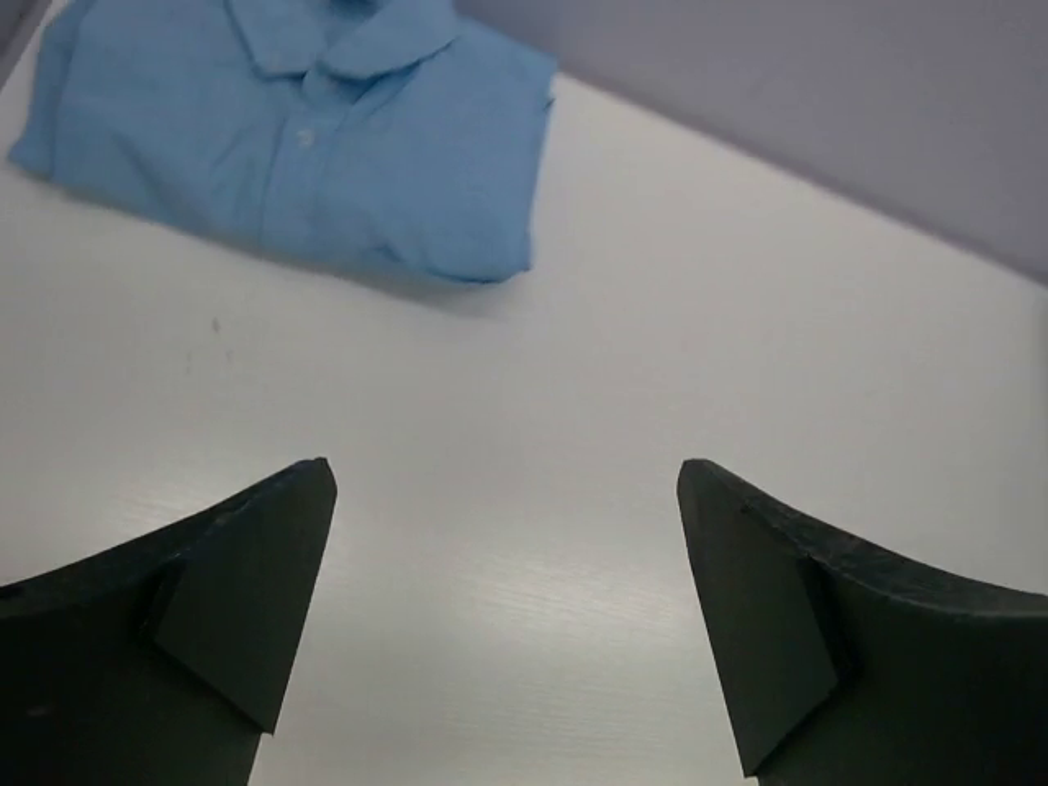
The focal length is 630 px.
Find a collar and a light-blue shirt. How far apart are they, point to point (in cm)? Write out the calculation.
Collar: pixel (405, 31), depth: about 40.7 cm
Light-blue shirt: pixel (339, 135), depth: about 38.6 cm
Offset across the image: about 8.4 cm
Depth offset = 40.7 - 38.6 = 2.1 cm
Distance = sqrt(offset across the image^2 + depth offset^2) = sqrt(8.4^2 + 2.1^2) = 8.7 cm
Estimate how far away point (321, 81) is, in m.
0.388
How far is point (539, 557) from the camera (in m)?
0.373
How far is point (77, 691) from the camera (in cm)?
6.5
